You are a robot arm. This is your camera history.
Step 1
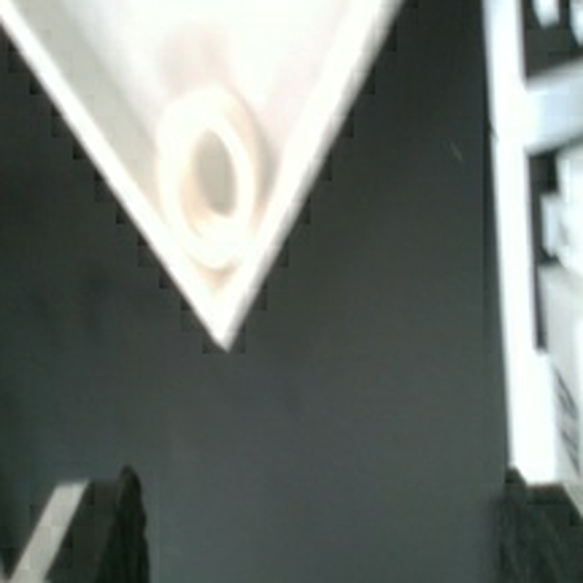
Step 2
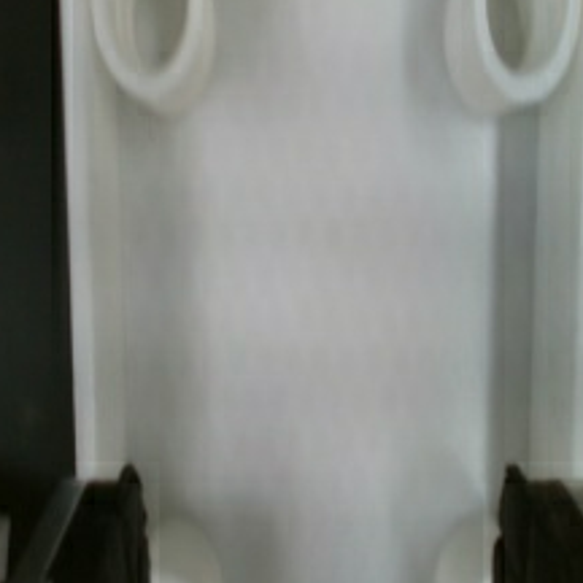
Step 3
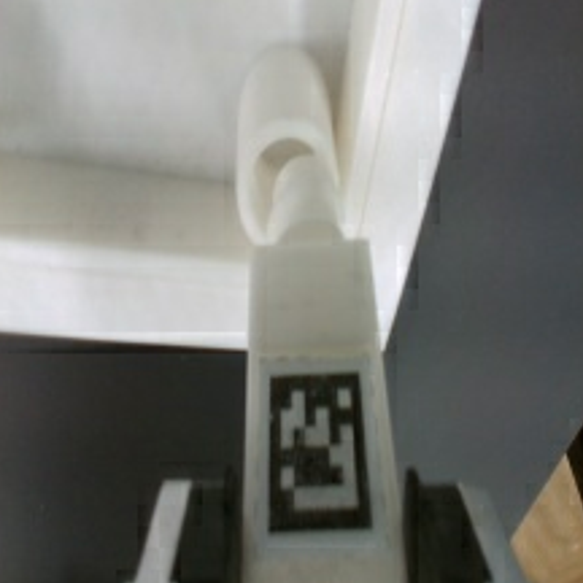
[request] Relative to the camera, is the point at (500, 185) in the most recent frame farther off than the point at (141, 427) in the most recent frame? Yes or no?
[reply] no
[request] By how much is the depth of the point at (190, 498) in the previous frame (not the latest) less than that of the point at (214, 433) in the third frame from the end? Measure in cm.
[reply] 4.8 cm
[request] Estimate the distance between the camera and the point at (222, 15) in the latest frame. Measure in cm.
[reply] 13.9 cm
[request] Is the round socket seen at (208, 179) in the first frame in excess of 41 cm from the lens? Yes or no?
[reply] no
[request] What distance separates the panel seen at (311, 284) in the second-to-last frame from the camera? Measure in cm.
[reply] 16.0 cm
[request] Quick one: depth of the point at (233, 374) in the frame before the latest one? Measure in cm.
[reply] 16.2 cm
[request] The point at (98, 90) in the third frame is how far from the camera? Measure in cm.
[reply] 14.6 cm
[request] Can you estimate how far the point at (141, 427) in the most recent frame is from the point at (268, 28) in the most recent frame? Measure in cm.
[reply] 14.8 cm
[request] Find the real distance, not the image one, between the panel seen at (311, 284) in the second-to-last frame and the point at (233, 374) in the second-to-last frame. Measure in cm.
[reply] 3.5 cm
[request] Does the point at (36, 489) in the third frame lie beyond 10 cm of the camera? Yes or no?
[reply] yes
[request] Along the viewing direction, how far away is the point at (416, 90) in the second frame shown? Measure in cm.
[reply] 15.5 cm
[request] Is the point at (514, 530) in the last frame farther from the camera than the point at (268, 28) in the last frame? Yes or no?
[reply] yes
